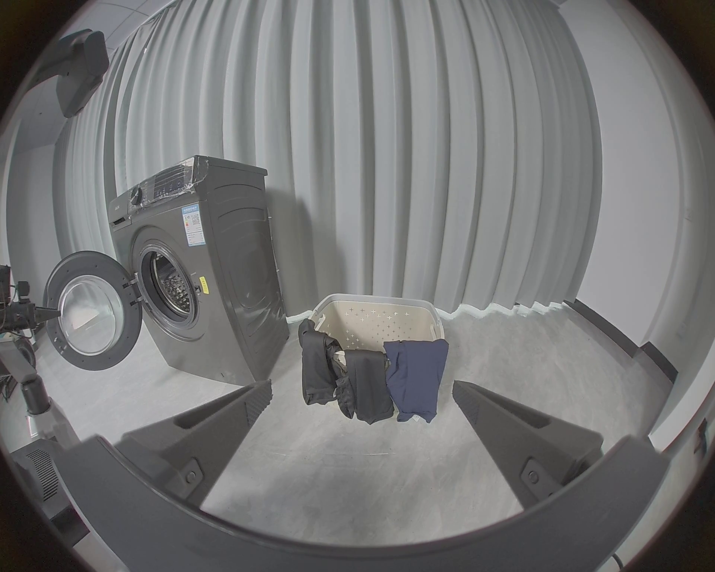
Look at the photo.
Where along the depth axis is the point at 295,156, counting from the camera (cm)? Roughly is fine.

The depth is 85 cm.

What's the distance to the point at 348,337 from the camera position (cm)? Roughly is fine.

78 cm or so.

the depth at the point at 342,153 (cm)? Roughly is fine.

Somewhere near 85 cm.

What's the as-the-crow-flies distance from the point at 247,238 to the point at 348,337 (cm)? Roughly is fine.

About 55 cm apart.

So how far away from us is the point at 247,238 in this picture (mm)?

Around 629 mm.

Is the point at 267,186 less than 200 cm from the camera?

Yes.

